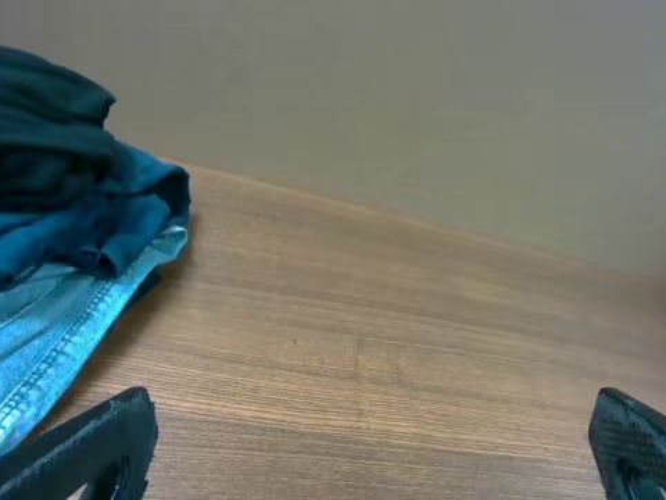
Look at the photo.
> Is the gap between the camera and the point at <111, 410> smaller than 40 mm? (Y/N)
N.
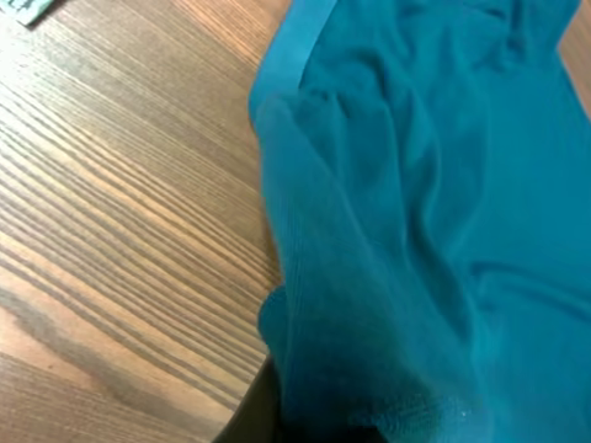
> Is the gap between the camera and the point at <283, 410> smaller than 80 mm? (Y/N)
Y.
